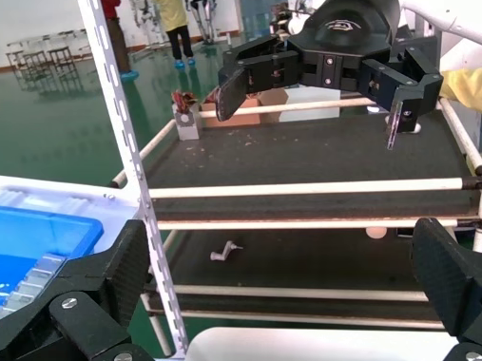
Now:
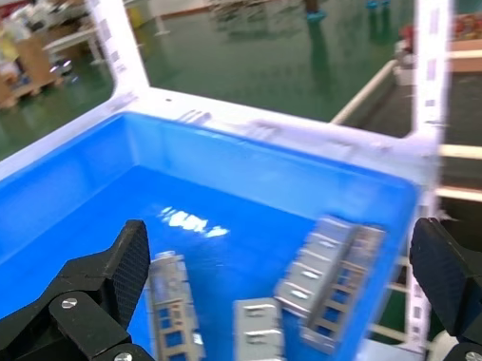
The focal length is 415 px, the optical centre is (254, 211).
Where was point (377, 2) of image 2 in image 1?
[185, 63]
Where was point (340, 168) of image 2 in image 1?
[50, 217]
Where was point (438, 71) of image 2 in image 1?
[127, 141]
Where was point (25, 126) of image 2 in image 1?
out of view
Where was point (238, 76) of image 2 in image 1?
[50, 136]
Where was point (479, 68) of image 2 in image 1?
[243, 122]
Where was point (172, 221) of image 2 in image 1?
out of view
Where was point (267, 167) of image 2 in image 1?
out of view
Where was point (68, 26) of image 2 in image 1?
out of view
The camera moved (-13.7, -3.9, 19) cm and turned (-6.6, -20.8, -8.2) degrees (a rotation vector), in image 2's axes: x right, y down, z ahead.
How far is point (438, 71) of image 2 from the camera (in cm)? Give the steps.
Match in image 1: (127, 141)
Lens distortion: small
Corrected for the turn = (127, 141) rotated by (6.6, 20.8, 8.2) degrees = (294, 87)
Disparity in x = 294 - 438 = -144 px
Pixels from centre = 294 - 254 = 40 px
Depth = (focal length × move right - pixels from centre × move ahead) / disparity = (415 × (-13.7) - 40 × 19) / (-144) = (-5685.5 - 760) / (-144) = -6445.5 / (-144) = 44.8 cm
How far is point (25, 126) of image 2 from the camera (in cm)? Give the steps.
Match in image 1: out of view, so can't triangulate
Depth ≈ 393.2 cm
